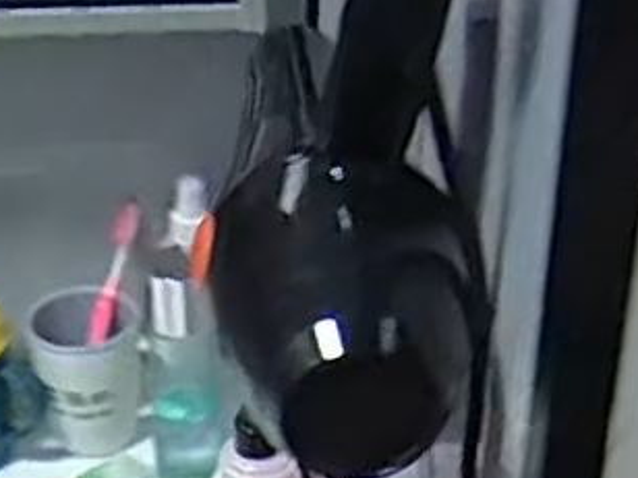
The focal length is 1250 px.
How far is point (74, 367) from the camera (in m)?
0.911
